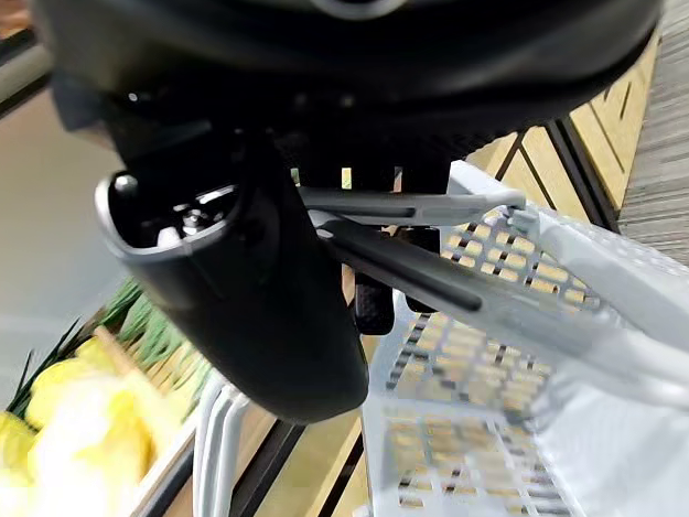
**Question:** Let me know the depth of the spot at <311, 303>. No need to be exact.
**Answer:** Estimated at 7 centimetres.

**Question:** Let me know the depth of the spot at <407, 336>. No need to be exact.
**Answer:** Estimated at 33 centimetres.

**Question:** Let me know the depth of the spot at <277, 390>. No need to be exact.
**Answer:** Estimated at 7 centimetres.

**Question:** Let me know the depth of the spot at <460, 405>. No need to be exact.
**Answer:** Estimated at 31 centimetres.

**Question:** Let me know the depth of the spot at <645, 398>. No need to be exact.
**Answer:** Estimated at 9 centimetres.

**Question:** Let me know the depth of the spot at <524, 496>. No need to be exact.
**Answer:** Estimated at 29 centimetres.

